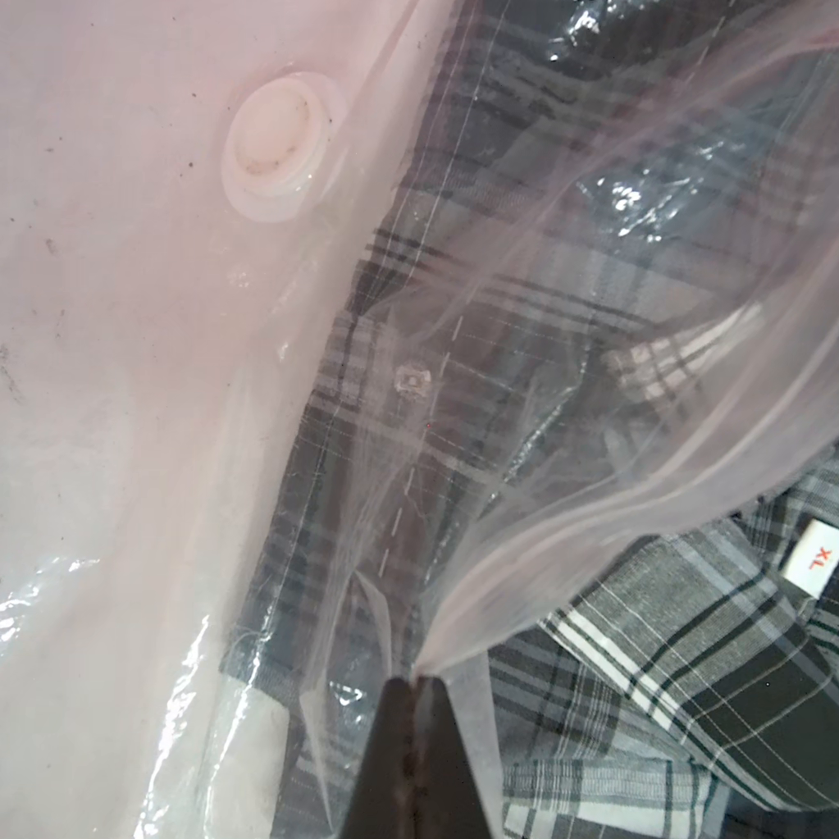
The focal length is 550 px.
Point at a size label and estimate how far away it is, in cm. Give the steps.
Location: (822, 546)
Opposite edges: (798, 586), (834, 527)
Span in pixels = sqrt((834 - 798)^2 + (586 - 527)^2) = 69 px
Actual span: about 2.0 cm
Depth = focal length * actual span / span in pixels = 550 * 2.0 / 69 = 15.9 cm
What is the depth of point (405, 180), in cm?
19.9
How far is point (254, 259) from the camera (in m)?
0.209
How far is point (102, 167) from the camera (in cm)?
21.6
